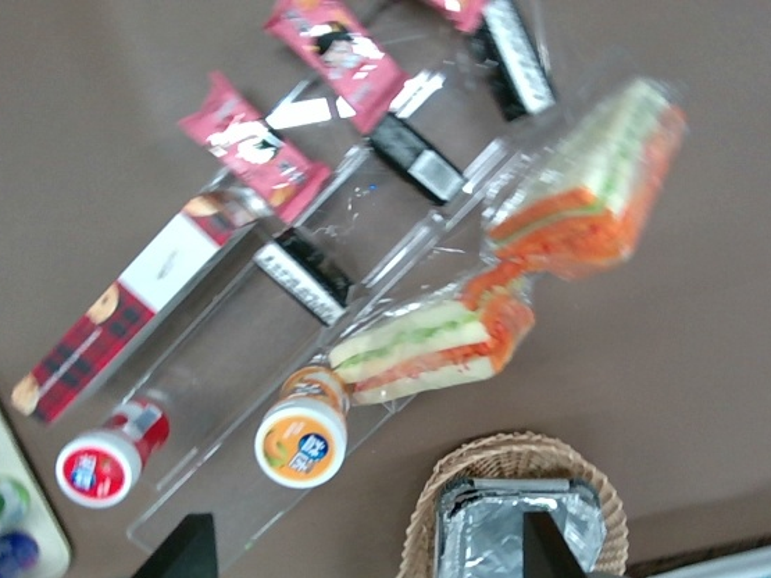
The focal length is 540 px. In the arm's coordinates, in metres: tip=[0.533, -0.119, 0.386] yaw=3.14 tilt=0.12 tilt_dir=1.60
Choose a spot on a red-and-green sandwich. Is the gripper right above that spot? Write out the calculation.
Red-and-green sandwich: at (423, 348)
Where the gripper would land: (391, 347)
Gap right in the picture: about 0.019 m
Gap up in the picture: about 0.004 m
Picture right, in the arm's axes = (cos(yaw), sin(yaw)) = (cos(3.14), sin(3.14)) = (-1.000, 0.002)
Picture up, in the arm's axes = (-sin(yaw), cos(yaw)) = (-0.002, -1.000)
Move = gap right * picture right + gap up * picture up = 0.019 * (-1.000, 0.002) + 0.004 * (-0.002, -1.000) = (-0.019, -0.004) m
New position = tip + move = (0.533, -0.119) + (-0.019, -0.004) = (0.514, -0.123) m
Distance to move = sqrt((-0.019)^2 + (-0.004)^2) = 0.019 m
Lined up (within 0.02 m)? 0.019 < 0.02, so yes
